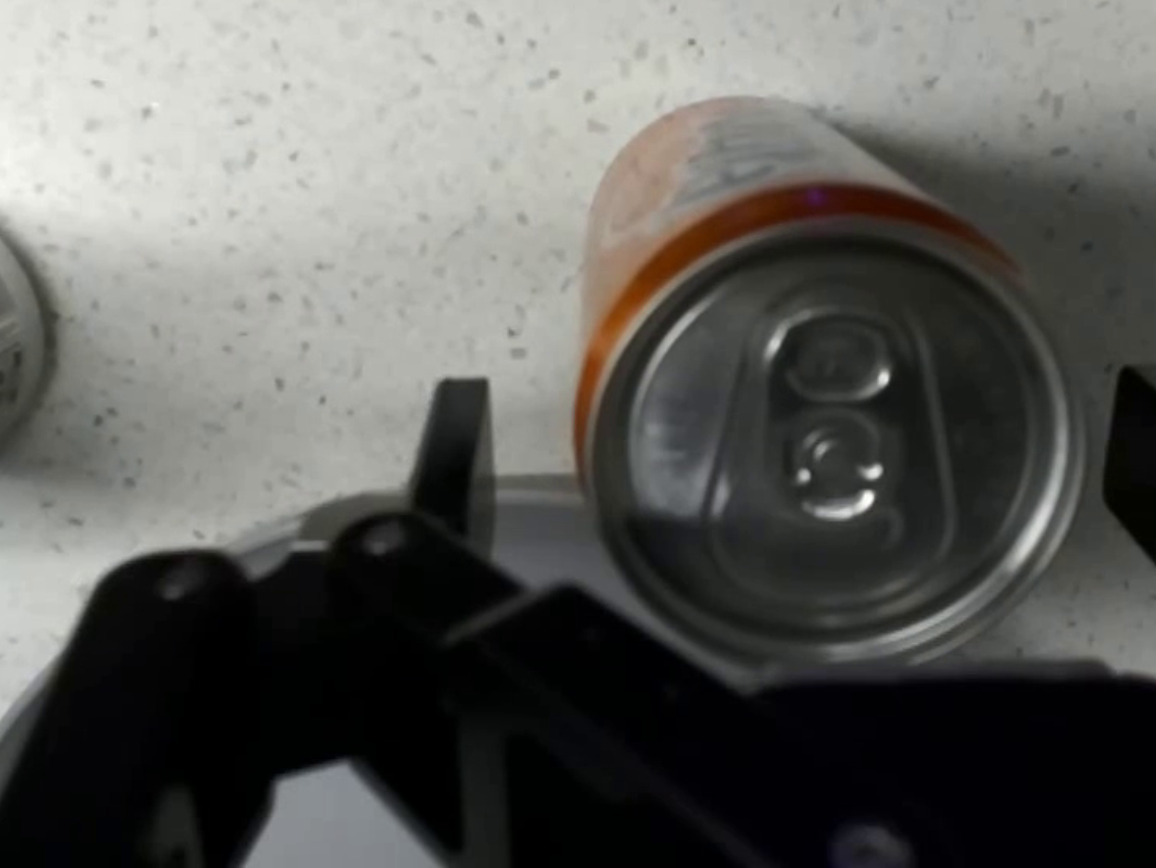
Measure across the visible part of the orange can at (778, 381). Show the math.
Physical size ≈ 5.5 cm
Opposite edges: (578, 381), (1067, 381)
Size in the image = 1067 - 578 = 489 px
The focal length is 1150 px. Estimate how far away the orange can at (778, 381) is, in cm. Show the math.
Depth = focal length * physical size / size in the image = 1150 * 5.5 / 489 = 12.9 cm
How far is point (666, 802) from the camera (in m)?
0.08
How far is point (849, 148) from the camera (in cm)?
16.5
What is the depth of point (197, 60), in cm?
22.0
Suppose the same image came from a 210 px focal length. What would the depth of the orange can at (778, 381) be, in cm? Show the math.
Depth = focal length * physical size / size in the image = 210 * 5.5 / 489 = 2.4 cm
